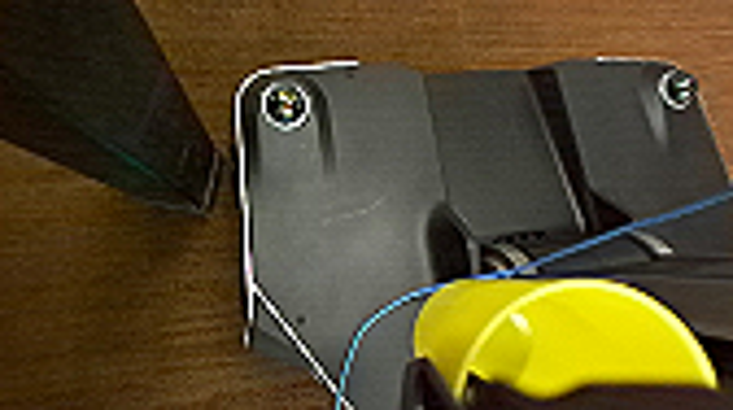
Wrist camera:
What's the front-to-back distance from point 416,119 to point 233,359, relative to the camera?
191 millimetres
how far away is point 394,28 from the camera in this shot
802 millimetres
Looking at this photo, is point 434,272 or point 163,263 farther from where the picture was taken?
point 163,263
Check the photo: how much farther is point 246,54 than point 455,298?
532 millimetres
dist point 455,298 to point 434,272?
236 millimetres
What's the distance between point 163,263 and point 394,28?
622 millimetres
